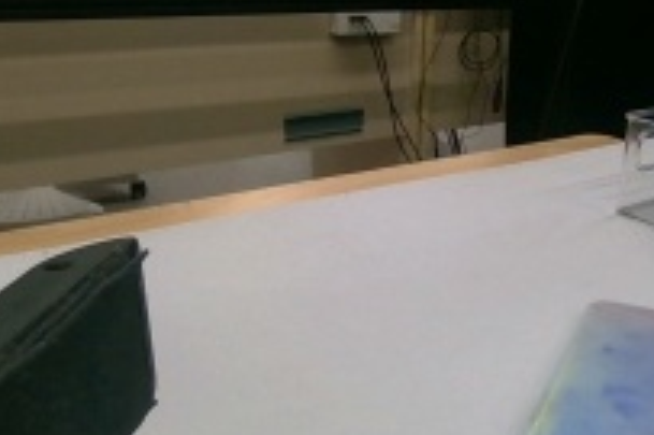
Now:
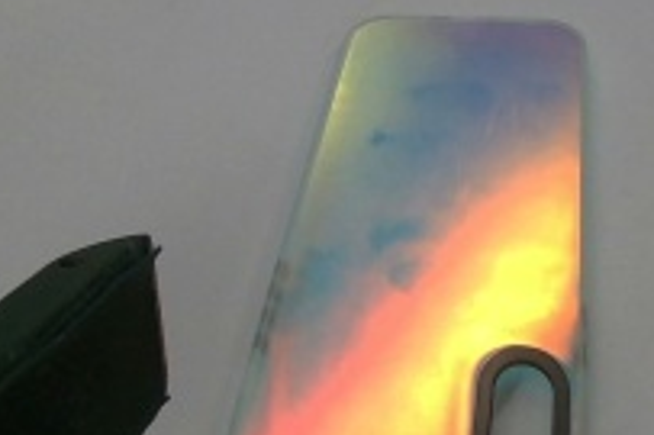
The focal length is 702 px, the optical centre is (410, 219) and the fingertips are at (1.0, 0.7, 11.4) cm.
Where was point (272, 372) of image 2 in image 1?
[544, 431]
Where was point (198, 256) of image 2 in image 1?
[494, 379]
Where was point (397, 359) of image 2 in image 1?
out of view
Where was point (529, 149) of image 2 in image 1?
out of view
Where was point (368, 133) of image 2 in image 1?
[601, 346]
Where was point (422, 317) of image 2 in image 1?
[635, 426]
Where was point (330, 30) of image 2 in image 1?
[571, 305]
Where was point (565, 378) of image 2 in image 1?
out of view
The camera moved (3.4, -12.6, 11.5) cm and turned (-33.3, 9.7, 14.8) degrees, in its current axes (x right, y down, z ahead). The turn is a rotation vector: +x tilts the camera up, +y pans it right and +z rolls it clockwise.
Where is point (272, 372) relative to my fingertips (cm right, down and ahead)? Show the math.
Match in image 1: (544, 431)
Lens distortion: small
Corrected for the turn = (544, 431) rotated by (33.3, -9.7, -14.8) degrees = (417, -11)
Disparity in y = -11 - 372 = -383 px
Pixels from centre = -11 - 219 = -230 px
Depth = (focal length * move down - pixels from centre * move ahead) / disparity = (702 * (-12.6) - (-230) * 11.5) / (-383) = (-8845.2 - (-2645)) / (-383) = -6200.2 / (-383) = 16.2 cm
Right of the camera = (x - centre x) * depth / focal length = (272 - 410) * 16.2 / 702 = -3.2 cm
Down from the camera = (y - centre y) * depth / focal length = (372 - 219) * 16.2 / 702 = 3.5 cm
From the fingertips = (right, down, depth) - fingertips = (-3.2, 3.5, 16.2) - (1.0, 0.7, 11.4) = (-4.2, 2.8, 4.8) cm
Between the fingers? no
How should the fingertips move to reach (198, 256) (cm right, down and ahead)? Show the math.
Match in image 1: (494, 379)
Lens distortion: small
Corrected for the turn = (494, 379) rotated by (33.3, -9.7, -14.8) degrees = (358, -51)
Disparity in y = -51 - 256 = -307 px
Pixels from centre = -51 - 219 = -270 px
Depth = (focal length * move down - pixels from centre * move ahead) / disparity = (702 * (-12.6) - (-270) * 11.5) / (-307) = (-8845.2 - (-3105)) / (-307) = -5740.2 / (-307) = 18.7 cm
Right of the camera = (x - centre x) * depth / focal length = (198 - 410) * 18.7 / 702 = -5.6 cm
Down from the camera = (y - centre y) * depth / focal length = (256 - 219) * 18.7 / 702 = 1.0 cm
From the fingertips = (right, down, depth) - fingertips = (-5.6, 1.0, 18.7) - (1.0, 0.7, 11.4) = (-6.6, 0.3, 7.3) cm
Between the fingers? no
